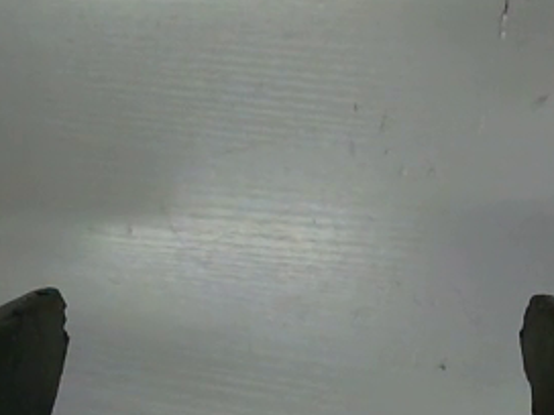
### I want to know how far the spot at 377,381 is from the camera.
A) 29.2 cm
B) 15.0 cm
A) 29.2 cm

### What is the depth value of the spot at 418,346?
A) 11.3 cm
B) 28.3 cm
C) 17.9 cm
B) 28.3 cm

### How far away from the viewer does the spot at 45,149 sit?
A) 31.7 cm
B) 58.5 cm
A) 31.7 cm

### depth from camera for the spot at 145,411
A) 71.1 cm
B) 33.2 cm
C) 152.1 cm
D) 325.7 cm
B) 33.2 cm

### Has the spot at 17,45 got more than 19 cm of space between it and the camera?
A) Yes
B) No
A) Yes

